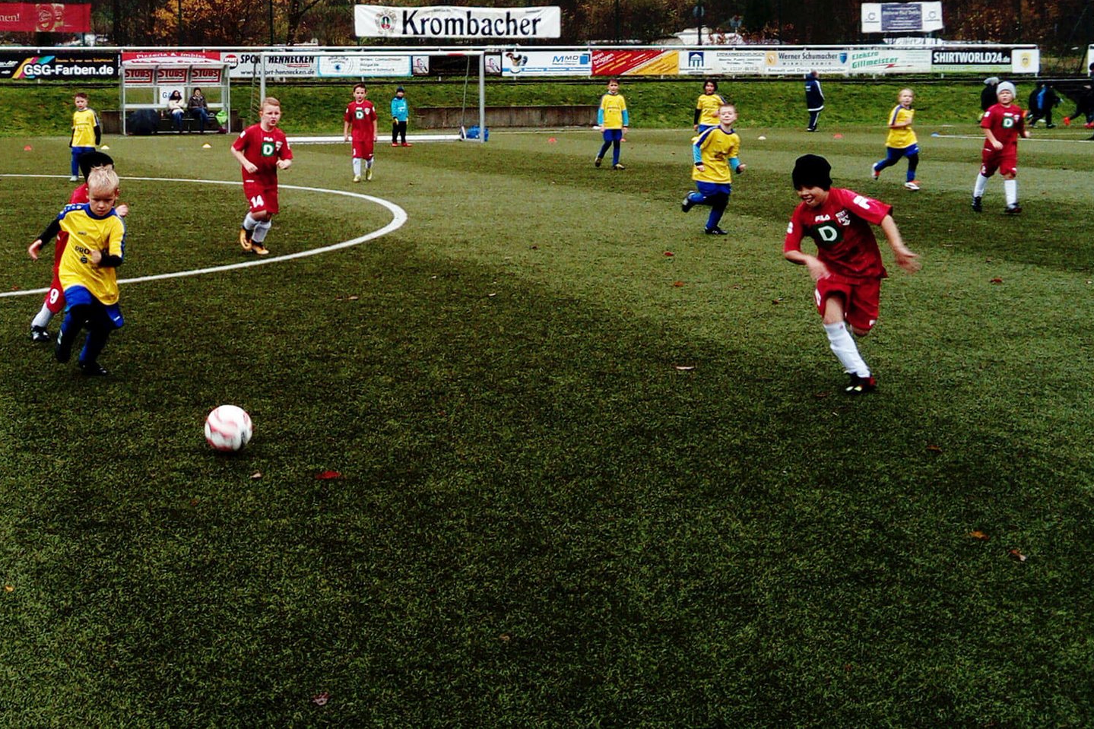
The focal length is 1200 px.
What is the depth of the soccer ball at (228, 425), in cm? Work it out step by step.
Edges: (204, 429), (252, 429)
Physical size ≈ 24.5 cm
Size in pixels = 252 - 204 = 48 px
Depth = focal length × physical size / size in pixels = 1200 × 24.5 / 48 = 612.5 cm
